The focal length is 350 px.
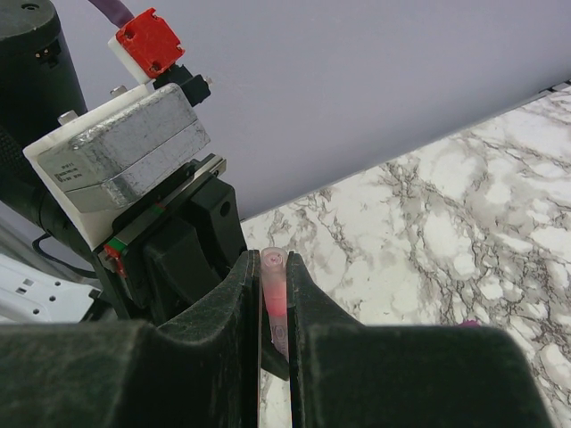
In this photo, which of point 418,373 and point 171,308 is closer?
point 418,373

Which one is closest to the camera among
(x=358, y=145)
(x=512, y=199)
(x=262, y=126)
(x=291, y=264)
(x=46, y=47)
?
(x=291, y=264)

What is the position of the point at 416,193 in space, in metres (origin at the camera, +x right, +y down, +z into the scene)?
(0.182, -0.032, 0.496)

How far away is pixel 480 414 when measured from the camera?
0.096 feet

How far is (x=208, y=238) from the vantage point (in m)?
0.180

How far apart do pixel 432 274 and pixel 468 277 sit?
3.8 cm

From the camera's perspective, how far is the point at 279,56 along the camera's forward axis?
20.71 inches

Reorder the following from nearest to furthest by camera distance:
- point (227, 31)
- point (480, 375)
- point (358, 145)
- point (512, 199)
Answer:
1. point (480, 375)
2. point (512, 199)
3. point (227, 31)
4. point (358, 145)

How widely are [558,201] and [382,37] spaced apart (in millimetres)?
338

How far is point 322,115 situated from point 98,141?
20.92 inches

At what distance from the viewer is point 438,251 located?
42.0 cm

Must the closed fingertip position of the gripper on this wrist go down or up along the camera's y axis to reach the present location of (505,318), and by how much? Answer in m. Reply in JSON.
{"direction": "down", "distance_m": 0.081}

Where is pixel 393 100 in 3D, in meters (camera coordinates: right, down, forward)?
(0.184, -0.203, 0.608)

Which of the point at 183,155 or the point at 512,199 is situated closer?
the point at 183,155

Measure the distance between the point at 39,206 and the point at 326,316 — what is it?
0.542ft

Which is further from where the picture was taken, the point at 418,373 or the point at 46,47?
the point at 46,47

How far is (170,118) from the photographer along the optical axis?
123mm

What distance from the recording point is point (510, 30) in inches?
22.47

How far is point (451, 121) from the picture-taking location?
0.631m

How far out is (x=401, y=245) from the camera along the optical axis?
448mm

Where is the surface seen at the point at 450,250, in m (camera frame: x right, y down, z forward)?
(0.193, 0.040, 0.415)

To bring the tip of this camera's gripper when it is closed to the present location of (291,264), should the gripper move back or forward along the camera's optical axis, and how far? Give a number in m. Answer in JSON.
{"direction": "back", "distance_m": 0.023}

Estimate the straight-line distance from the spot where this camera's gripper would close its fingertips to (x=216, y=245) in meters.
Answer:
0.046

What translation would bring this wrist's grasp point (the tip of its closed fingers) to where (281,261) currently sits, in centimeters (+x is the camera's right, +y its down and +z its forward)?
(0.3, -0.2, -1.0)

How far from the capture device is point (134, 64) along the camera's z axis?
114 millimetres

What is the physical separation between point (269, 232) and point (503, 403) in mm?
538

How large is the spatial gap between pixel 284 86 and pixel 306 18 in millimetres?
103
